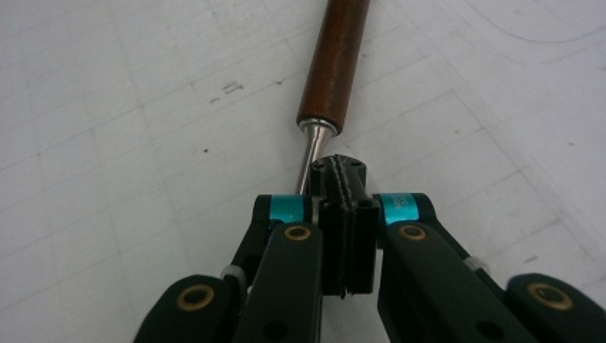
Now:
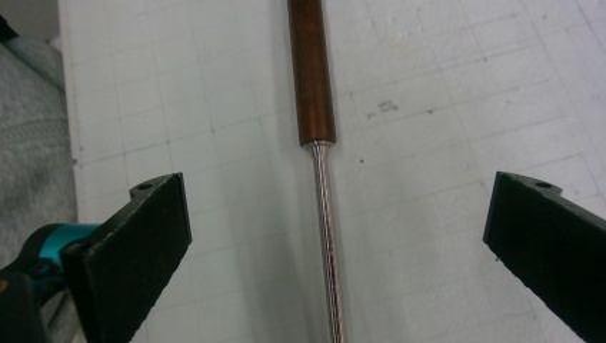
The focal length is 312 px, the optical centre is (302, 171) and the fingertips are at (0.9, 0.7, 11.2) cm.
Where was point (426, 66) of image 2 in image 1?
[271, 40]
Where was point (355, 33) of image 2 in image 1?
[195, 25]
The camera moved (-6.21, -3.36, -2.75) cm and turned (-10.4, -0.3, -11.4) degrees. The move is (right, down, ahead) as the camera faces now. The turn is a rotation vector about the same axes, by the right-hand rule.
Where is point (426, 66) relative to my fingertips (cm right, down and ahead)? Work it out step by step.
In image 1: (271, 40)
Lens distortion: small
Corrected for the turn = (271, 40) rotated by (10.4, 0.3, 11.4) degrees = (305, -37)
Parallax in x = 305 - 426 = -121 px
Pixels from centre = 305 - 302 = 3 px
Depth = (focal length * move right - pixels from centre * move ahead) / parallax = (312 * (-6.21) - 3 * (-2.75)) / (-121) = (-1937.52 - (-8.25)) / (-121) = -1929.27 / (-121) = 15.9 cm
Right of the camera = (x - centre x) * depth / focal length = (426 - 302) * 15.9 / 312 = 6.3 cm
Down from the camera = (y - centre y) * depth / focal length = (66 - 171) * 15.9 / 312 = -5.4 cm
From the fingertips = (right, down, depth) - fingertips = (6.3, -5.4, 15.9) - (0.9, 0.7, 11.2) = (5.4, -6.1, 4.7) cm
Between the fingers? no
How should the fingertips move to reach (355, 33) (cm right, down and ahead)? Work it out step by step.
In image 1: (195, 25)
Lens distortion: small
Corrected for the turn = (195, 25) rotated by (10.4, 0.3, 11.4) degrees = (225, -72)
Parallax in x = 225 - 355 = -130 px
Pixels from centre = 225 - 302 = -77 px
Depth = (focal length * move right - pixels from centre * move ahead) / parallax = (312 * (-6.21) - (-77) * (-2.75)) / (-130) = (-1937.52 - 211.75) / (-130) = -2149.27 / (-130) = 16.5 cm
Right of the camera = (x - centre x) * depth / focal length = (355 - 302) * 16.5 / 312 = 2.8 cm
Down from the camera = (y - centre y) * depth / focal length = (33 - 171) * 16.5 / 312 = -7.3 cm
From the fingertips = (right, down, depth) - fingertips = (2.8, -7.3, 16.5) - (0.9, 0.7, 11.2) = (1.9, -8.0, 5.3) cm
Between the fingers? no
